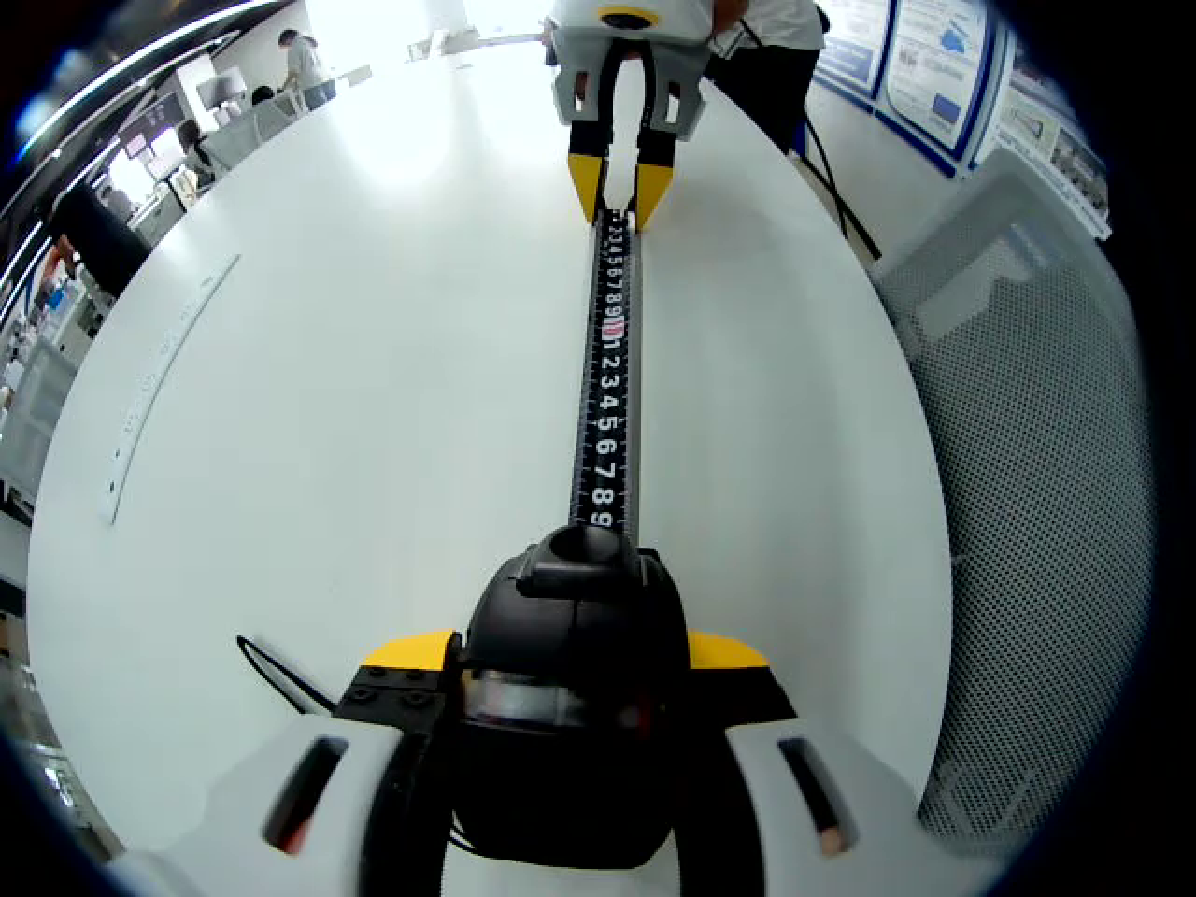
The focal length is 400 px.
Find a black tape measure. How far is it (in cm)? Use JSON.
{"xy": [604, 468], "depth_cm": 14.9}
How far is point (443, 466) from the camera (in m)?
0.16
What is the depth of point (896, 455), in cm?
15.8
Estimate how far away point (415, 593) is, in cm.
13.5
